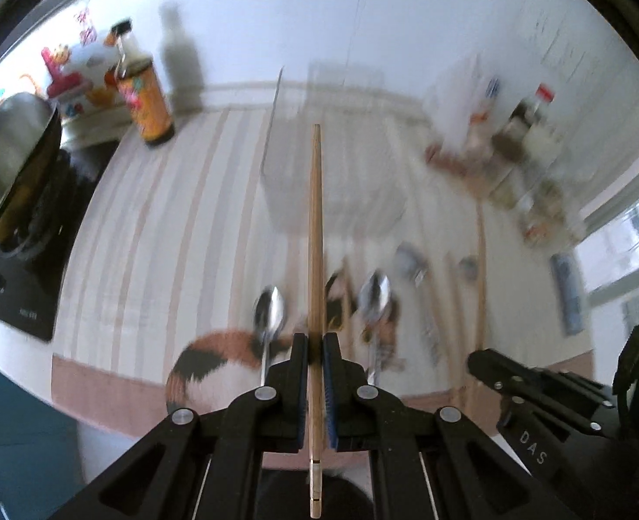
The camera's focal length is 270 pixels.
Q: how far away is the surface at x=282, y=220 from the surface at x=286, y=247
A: 41 millimeters
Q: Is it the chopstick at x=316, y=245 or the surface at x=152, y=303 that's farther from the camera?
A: the surface at x=152, y=303
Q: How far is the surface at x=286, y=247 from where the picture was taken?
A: 320 millimeters
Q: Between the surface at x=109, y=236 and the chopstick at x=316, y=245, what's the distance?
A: 343 millimeters
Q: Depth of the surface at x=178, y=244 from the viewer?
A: 308 millimeters
